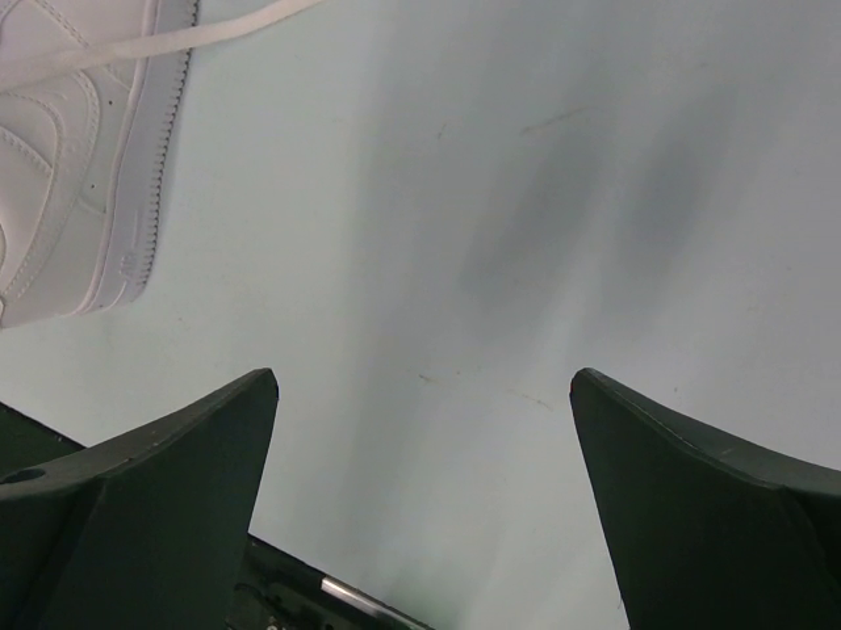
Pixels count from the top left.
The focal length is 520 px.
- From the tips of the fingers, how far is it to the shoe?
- 22.2 cm
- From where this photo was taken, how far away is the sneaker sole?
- 29.2 cm
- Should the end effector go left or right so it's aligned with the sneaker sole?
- left
